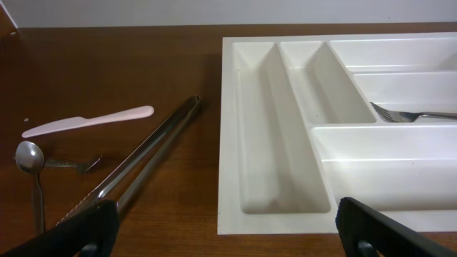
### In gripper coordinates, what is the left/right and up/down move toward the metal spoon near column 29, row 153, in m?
0.232 meters left and 0.071 meters down

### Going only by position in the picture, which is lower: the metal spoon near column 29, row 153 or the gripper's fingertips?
the gripper's fingertips

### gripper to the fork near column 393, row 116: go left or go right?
right

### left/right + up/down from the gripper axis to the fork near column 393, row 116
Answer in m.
0.231 meters right and 0.055 meters down

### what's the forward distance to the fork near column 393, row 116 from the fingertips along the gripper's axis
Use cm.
22.9 centimeters

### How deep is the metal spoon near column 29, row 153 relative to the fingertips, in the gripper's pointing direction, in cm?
15.6 centimeters

